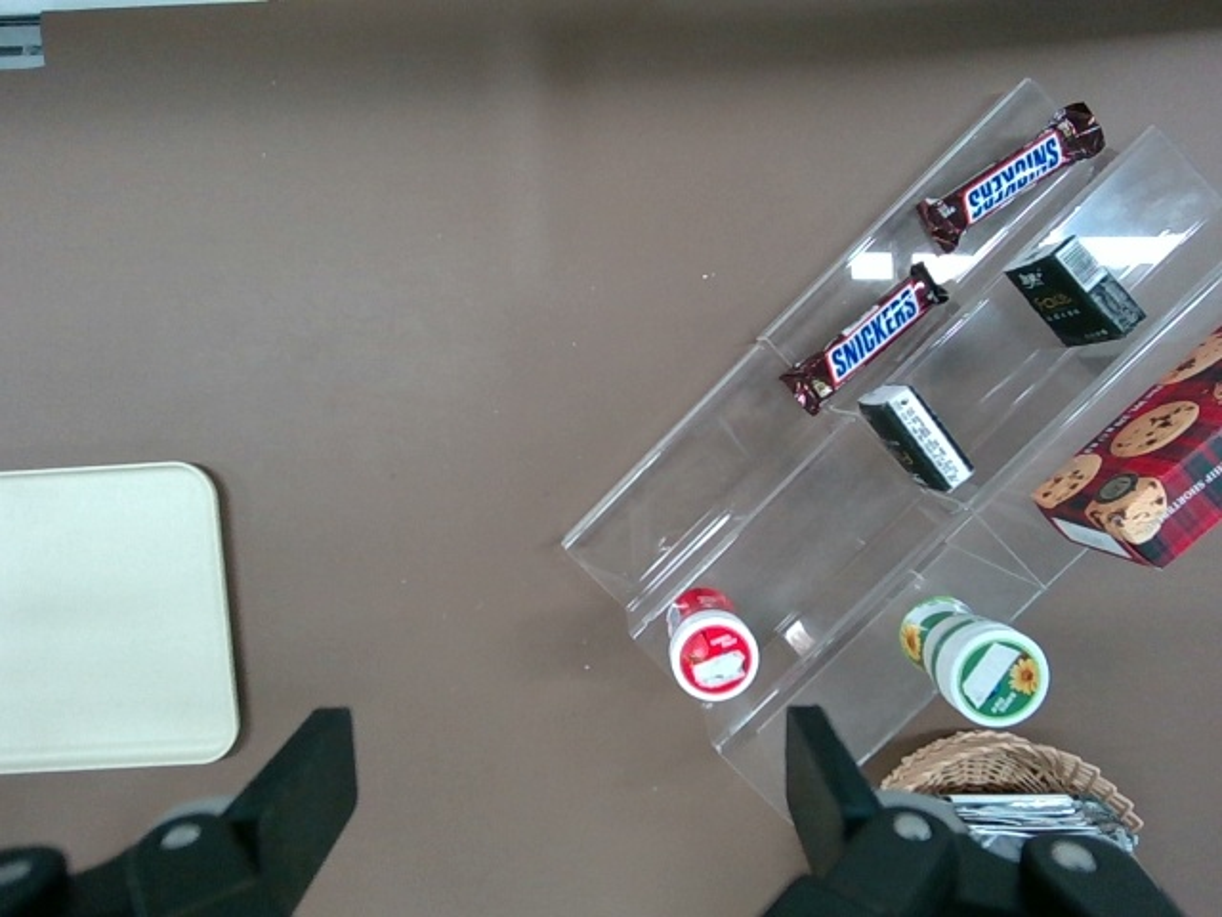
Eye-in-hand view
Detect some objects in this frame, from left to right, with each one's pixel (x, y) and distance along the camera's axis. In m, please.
white bottle red cap: [713, 654]; 0.416 m
brown candy bar: [818, 377]; 0.536 m
clear plastic tray: [821, 543]; 0.620 m
black small box: [904, 423]; 0.457 m
white green canister: [993, 673]; 0.381 m
black small box: [1079, 298]; 0.473 m

